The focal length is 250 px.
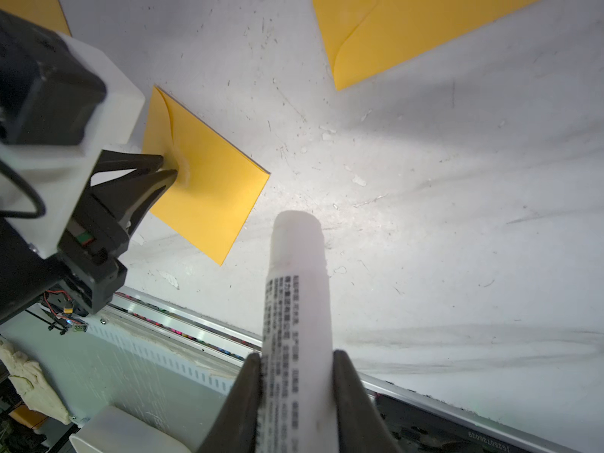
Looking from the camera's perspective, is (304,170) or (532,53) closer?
(532,53)

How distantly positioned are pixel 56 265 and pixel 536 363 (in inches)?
12.97

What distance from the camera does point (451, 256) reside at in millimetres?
182

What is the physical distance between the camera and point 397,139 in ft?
0.52

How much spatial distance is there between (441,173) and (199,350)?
0.34 meters

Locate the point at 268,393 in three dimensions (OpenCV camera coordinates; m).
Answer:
(-0.010, 0.046, 0.076)

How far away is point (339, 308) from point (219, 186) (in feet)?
0.48

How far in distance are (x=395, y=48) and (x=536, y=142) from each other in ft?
0.30

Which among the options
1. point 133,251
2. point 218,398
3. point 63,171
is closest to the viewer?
point 63,171

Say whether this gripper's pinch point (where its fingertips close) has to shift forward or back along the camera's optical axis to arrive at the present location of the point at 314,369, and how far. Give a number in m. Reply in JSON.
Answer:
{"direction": "back", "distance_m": 0.018}

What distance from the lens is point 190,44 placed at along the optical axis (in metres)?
0.17

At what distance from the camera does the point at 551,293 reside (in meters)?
0.17

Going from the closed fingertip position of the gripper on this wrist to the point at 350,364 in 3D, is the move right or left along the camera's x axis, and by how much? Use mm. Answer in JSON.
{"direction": "right", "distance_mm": 18}

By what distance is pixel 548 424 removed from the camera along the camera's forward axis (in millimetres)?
220

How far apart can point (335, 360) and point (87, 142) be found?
12.9 cm

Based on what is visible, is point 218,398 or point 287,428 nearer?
point 287,428

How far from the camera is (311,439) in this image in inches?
2.51

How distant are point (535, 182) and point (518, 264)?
0.05 m

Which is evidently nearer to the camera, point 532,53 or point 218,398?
point 532,53

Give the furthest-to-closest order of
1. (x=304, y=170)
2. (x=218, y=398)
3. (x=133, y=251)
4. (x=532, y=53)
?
(x=218, y=398) → (x=133, y=251) → (x=304, y=170) → (x=532, y=53)

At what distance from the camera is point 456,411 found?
255 mm

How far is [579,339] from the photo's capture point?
0.596 ft

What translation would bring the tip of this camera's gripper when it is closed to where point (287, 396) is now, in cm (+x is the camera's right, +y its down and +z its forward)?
(-0.2, -0.4, -2.3)

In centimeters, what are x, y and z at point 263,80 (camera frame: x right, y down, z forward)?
(-2.6, -9.0, 16.7)

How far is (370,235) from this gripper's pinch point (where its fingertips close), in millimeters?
119

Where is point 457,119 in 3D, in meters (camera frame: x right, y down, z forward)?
(0.089, -0.057, 0.147)

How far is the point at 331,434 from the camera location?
6.2 centimetres
